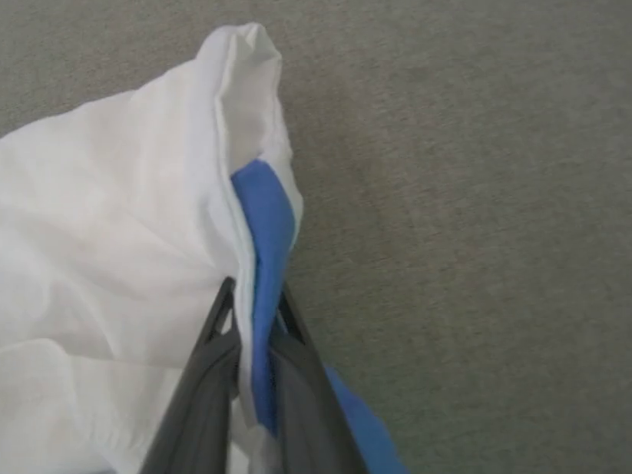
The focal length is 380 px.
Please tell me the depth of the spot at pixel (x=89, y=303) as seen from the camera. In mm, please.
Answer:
about 138 mm
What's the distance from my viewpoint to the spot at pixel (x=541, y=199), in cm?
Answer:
about 16.8 cm
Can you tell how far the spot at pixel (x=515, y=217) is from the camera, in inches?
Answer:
about 6.5 in
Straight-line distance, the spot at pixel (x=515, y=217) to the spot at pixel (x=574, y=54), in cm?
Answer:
about 9.7 cm
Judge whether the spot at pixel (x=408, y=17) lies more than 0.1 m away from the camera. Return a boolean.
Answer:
true
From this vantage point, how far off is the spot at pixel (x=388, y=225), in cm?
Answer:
about 16.3 cm
